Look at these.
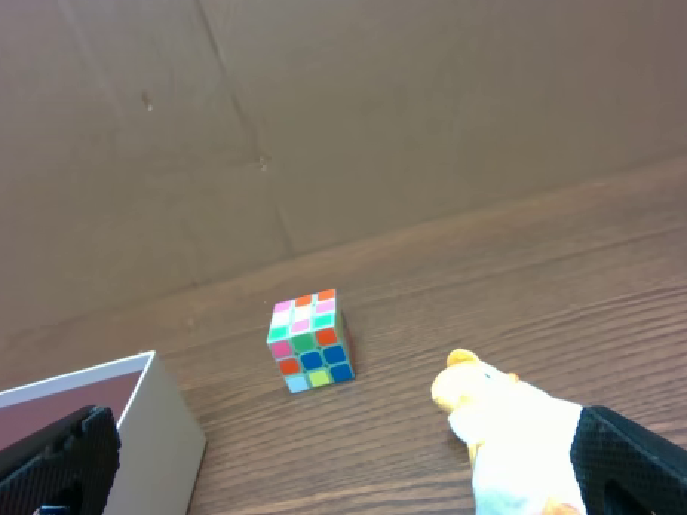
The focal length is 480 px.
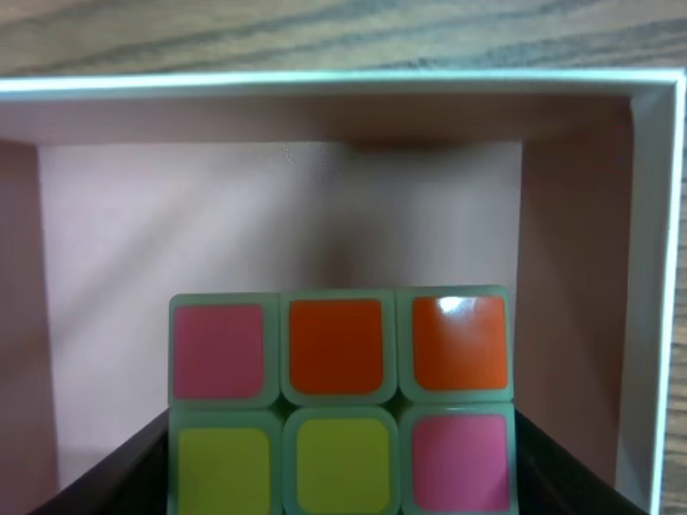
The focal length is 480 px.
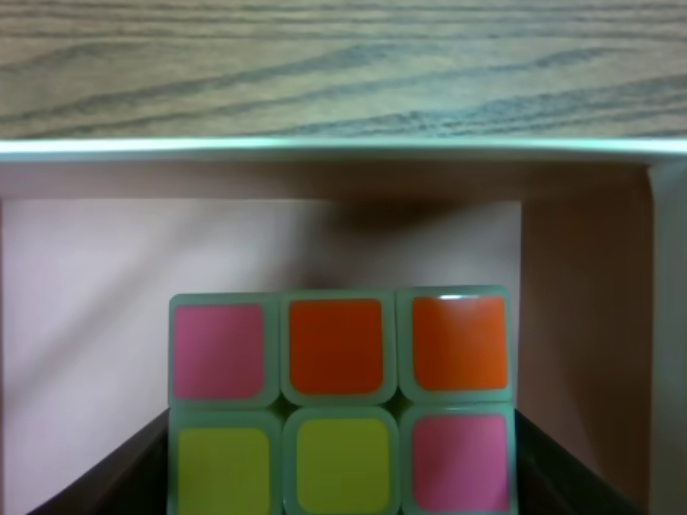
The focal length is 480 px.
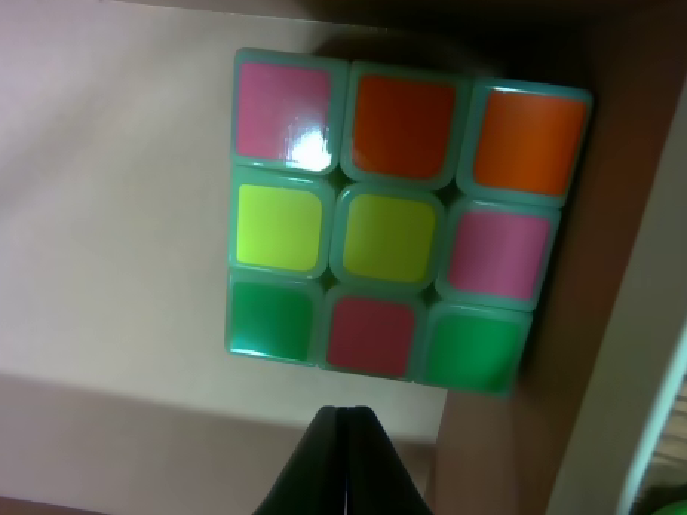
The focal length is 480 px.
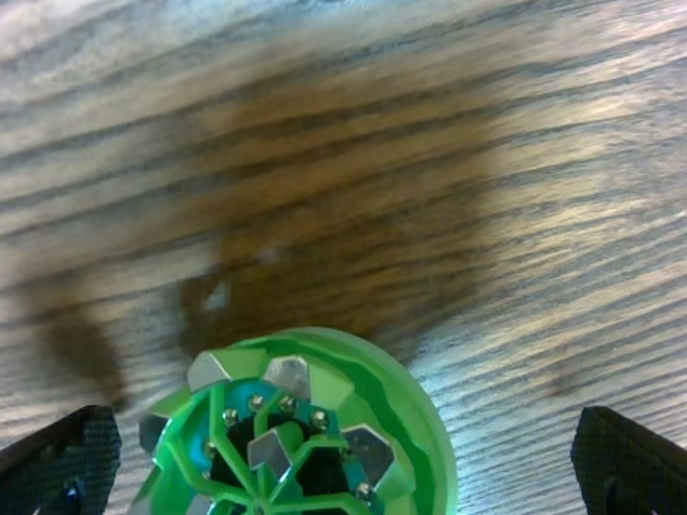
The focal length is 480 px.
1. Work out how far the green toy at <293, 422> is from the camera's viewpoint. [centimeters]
7 centimeters
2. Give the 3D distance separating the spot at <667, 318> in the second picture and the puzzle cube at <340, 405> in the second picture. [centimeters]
7 centimeters
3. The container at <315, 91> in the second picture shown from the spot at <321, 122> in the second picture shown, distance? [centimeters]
4 centimeters
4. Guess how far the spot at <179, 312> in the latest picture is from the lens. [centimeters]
10 centimeters
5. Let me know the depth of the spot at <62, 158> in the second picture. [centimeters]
19 centimeters
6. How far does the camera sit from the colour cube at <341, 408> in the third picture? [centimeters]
7 centimeters
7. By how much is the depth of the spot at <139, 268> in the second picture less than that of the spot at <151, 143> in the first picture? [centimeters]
38 centimeters
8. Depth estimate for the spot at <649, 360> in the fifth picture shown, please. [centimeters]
10 centimeters
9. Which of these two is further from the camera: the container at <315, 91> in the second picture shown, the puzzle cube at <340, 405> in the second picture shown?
the container
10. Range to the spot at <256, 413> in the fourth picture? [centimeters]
17 centimeters
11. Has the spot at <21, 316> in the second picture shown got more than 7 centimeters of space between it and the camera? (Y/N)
Y
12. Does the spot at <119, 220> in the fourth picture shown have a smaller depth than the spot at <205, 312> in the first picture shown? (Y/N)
Y
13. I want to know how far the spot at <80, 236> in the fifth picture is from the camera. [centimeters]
9 centimeters
